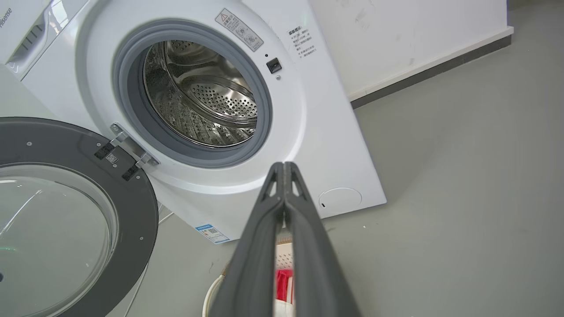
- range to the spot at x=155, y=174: 0.60 meters.
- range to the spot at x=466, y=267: 0.43 meters.
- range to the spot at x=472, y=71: 0.83 meters.
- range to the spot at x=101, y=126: 0.51 meters.
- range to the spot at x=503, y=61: 0.78 meters.
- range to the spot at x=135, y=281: 0.53 meters.
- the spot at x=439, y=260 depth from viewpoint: 0.47 meters.
